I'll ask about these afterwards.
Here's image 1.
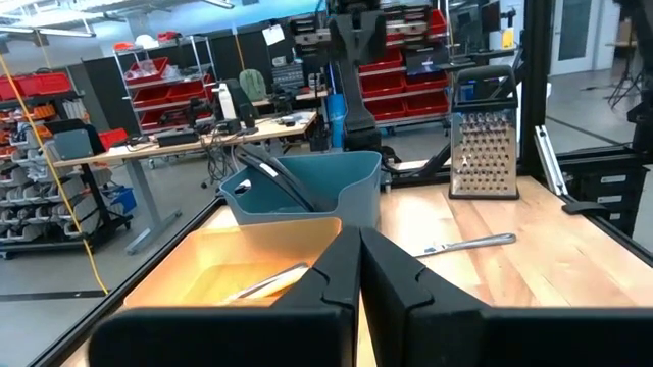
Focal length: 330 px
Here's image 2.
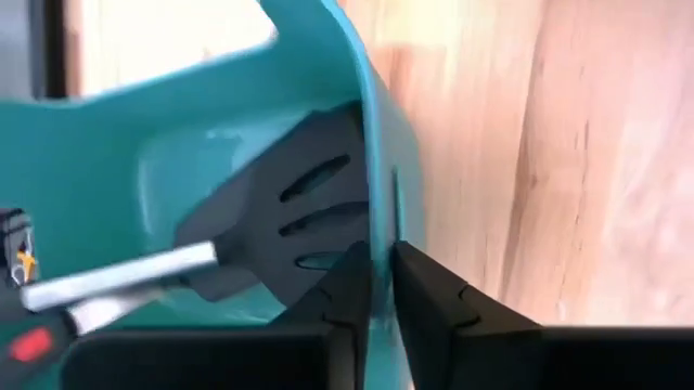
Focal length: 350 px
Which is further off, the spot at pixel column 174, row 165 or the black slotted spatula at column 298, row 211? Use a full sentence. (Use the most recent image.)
Given the spot at pixel column 174, row 165 and the black slotted spatula at column 298, row 211, the farther one from the lens is the spot at pixel column 174, row 165.
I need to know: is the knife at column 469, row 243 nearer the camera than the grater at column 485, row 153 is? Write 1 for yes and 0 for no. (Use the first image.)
1
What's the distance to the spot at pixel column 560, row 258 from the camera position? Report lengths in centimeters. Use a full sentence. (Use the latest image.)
The scene depth at the spot at pixel column 560, row 258 is 19.5 cm.
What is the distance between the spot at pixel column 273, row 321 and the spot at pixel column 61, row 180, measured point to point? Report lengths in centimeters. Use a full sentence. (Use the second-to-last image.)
The segment joining the spot at pixel column 273, row 321 and the spot at pixel column 61, row 180 has a length of 338.5 cm.
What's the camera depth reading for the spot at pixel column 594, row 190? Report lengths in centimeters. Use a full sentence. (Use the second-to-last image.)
The estimated depth of the spot at pixel column 594, row 190 from the camera is 71.4 cm.
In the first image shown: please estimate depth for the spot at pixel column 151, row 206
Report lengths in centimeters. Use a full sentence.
The spot at pixel column 151, row 206 is at a depth of 311.5 cm.
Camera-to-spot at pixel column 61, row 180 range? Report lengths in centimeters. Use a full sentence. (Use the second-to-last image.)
From the look of it, the spot at pixel column 61, row 180 is 264.2 cm from the camera.
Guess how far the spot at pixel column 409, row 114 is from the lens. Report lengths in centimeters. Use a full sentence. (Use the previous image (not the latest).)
Relative to the camera, the spot at pixel column 409, row 114 sits at a depth of 459.4 cm.
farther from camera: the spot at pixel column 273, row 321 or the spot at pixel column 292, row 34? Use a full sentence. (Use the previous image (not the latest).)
Of the spot at pixel column 273, row 321 and the spot at pixel column 292, row 34, the one with the larger depth is the spot at pixel column 292, row 34.
